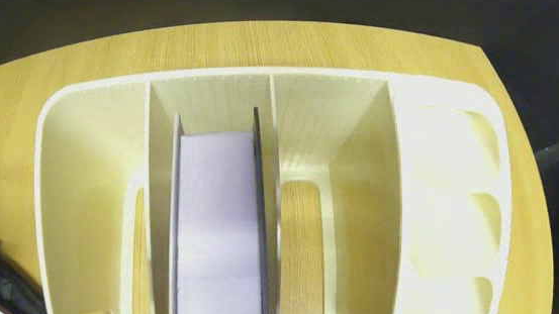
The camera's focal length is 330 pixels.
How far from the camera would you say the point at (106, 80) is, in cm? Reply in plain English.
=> Approximately 19.3 centimeters.
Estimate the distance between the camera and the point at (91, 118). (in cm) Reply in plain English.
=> 22.2 centimeters or so.
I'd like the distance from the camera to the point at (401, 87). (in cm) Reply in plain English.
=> About 21.3 centimeters.
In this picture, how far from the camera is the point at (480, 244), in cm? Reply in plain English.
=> Looks like 19.8 centimeters.
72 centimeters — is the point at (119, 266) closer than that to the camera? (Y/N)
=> Y
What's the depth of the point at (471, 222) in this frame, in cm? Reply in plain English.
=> Around 20.3 centimeters.
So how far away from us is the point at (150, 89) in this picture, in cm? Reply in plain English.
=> I'd say 19.8 centimeters.
